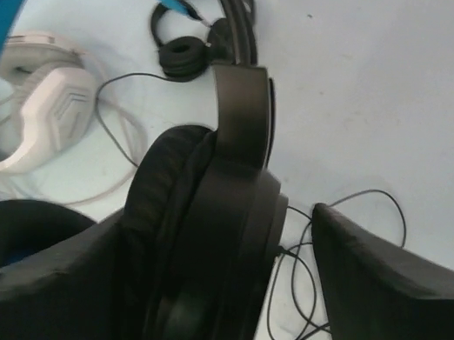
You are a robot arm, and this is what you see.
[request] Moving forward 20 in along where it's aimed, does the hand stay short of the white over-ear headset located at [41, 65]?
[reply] no
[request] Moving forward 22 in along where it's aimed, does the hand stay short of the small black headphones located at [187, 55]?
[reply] no
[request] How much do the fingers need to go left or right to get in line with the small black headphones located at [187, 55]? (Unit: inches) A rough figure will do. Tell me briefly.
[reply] Should be 2 in left.
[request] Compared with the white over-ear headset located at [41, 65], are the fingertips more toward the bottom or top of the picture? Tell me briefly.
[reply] The fingertips are closer to the bottom edge than the white over-ear headset located at [41, 65].
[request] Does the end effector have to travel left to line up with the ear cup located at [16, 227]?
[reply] yes
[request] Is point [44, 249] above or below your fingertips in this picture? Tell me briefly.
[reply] In the picture, point [44, 249] is below the fingertips.
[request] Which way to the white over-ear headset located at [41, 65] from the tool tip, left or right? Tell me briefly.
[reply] Going by the photo, left.
